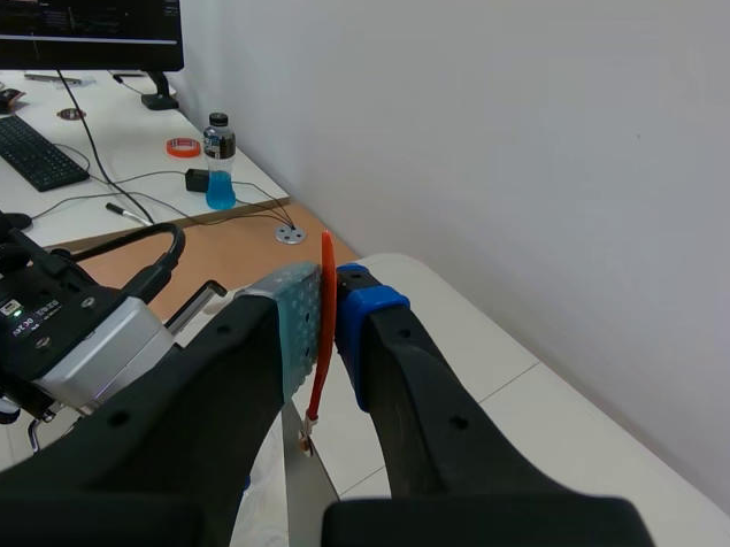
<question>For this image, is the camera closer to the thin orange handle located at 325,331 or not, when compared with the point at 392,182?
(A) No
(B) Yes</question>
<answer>B</answer>
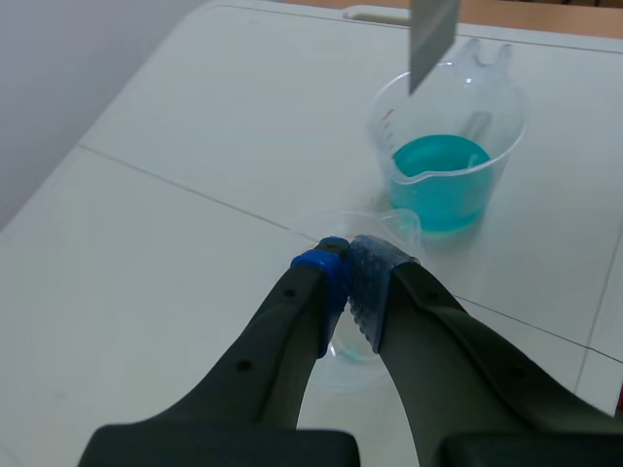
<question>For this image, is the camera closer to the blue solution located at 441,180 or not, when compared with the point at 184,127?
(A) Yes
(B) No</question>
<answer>A</answer>
